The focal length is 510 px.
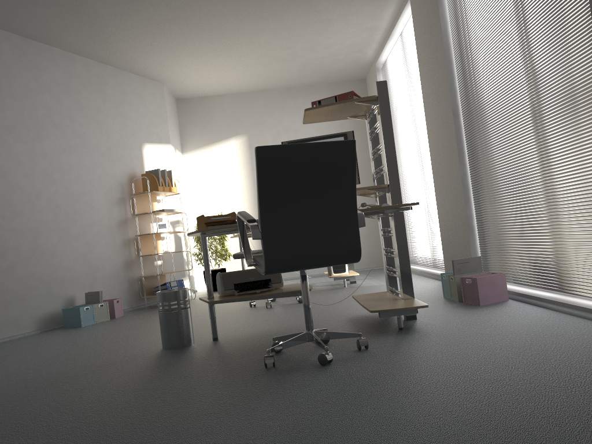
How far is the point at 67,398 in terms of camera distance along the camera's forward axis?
237 centimetres

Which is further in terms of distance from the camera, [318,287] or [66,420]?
[318,287]

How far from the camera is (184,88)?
295 inches

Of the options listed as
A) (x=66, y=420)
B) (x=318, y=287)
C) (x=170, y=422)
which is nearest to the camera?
(x=170, y=422)

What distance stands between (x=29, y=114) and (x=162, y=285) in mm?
2423

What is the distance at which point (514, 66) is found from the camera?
3391 mm

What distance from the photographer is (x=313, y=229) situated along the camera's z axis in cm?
245

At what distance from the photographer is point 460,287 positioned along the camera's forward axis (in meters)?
3.79

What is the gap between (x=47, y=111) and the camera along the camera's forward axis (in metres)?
5.39

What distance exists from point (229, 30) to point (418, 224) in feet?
10.3

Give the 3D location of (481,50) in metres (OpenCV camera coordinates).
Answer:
(1.40, -1.29, 3.86)

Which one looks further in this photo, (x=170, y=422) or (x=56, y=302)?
(x=56, y=302)

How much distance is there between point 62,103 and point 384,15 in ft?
12.1

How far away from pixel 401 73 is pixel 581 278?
13.0 ft

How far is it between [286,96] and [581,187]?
5.80 m

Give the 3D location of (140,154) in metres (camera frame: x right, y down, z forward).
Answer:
(-2.00, -0.87, 6.60)

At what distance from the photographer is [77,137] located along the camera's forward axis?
18.7ft

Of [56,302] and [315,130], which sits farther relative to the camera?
[315,130]

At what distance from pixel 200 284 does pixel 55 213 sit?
2972mm

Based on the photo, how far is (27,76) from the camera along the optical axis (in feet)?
17.2

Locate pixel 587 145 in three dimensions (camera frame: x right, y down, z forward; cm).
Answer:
(153, -40, 269)

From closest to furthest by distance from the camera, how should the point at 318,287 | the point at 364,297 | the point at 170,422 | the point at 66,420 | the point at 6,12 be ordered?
the point at 170,422 → the point at 66,420 → the point at 364,297 → the point at 6,12 → the point at 318,287

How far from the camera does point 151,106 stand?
692 cm
